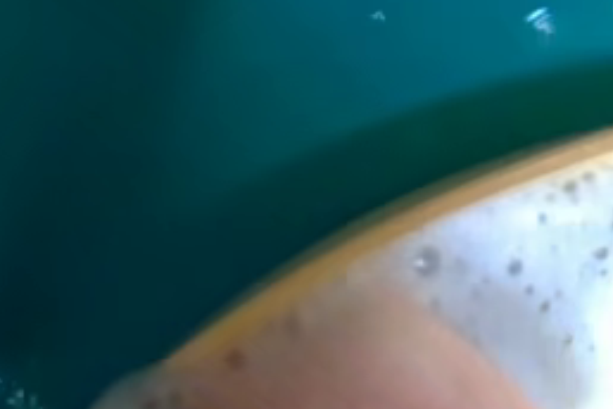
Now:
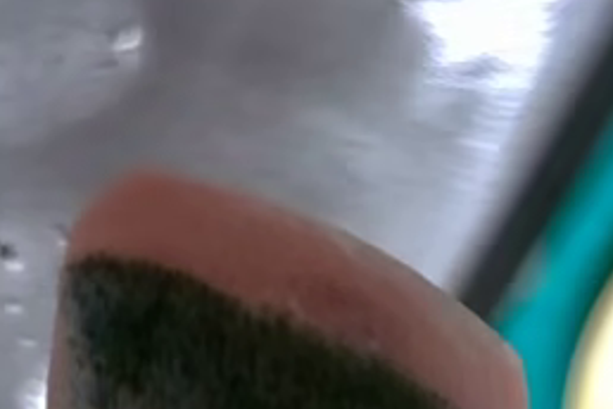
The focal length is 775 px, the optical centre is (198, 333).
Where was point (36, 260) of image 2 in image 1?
out of view
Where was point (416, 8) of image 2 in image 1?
out of view
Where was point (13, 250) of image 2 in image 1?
out of view
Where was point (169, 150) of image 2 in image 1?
out of view
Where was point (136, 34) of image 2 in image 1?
out of view
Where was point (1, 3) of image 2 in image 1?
out of view
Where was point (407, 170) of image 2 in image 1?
out of view
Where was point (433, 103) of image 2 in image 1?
out of view
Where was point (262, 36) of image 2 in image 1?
out of view
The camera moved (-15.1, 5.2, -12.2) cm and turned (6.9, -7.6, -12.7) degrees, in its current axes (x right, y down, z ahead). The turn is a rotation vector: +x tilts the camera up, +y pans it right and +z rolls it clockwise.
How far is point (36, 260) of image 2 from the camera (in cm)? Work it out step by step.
Match in image 1: out of view, so can't triangulate
Estimated depth ≈ 24.5 cm
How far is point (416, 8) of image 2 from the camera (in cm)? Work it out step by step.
Match in image 1: out of view, so can't triangulate
Estimated depth ≈ 20.2 cm
